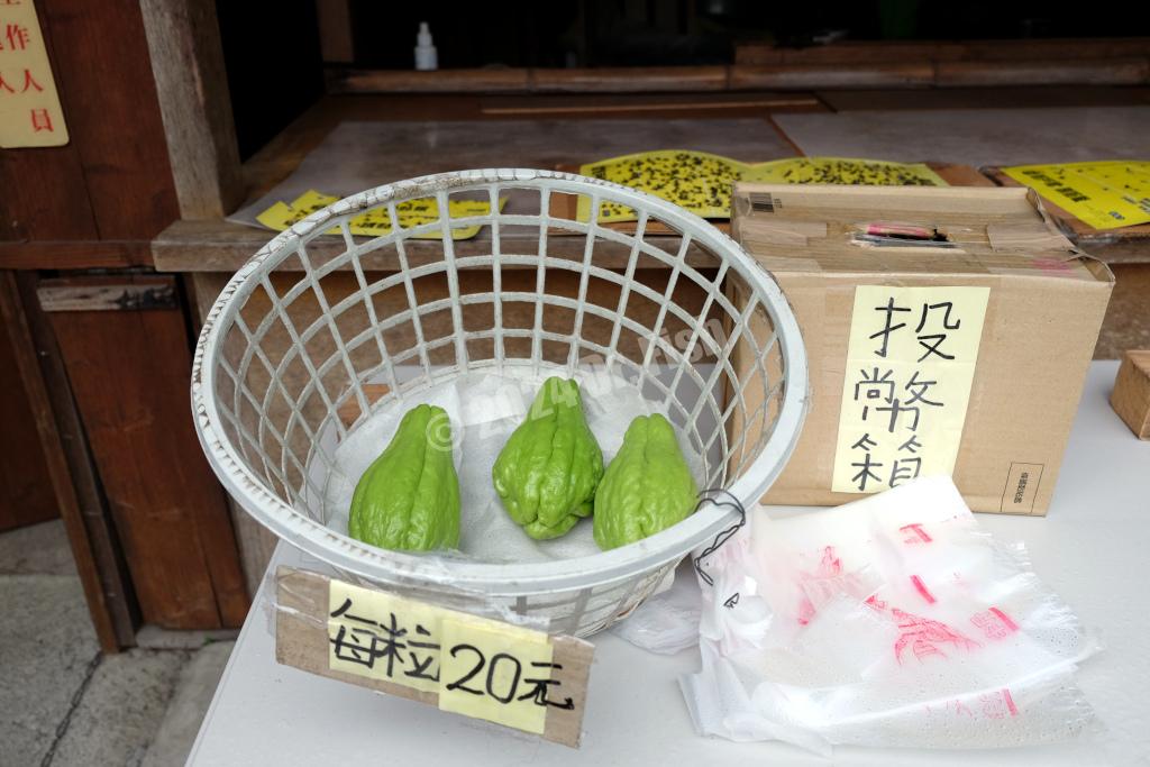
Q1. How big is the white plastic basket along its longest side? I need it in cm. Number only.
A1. 46.8

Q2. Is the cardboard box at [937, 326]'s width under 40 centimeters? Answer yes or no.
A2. Yes

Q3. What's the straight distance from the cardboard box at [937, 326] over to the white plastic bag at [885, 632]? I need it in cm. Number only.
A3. 21.8

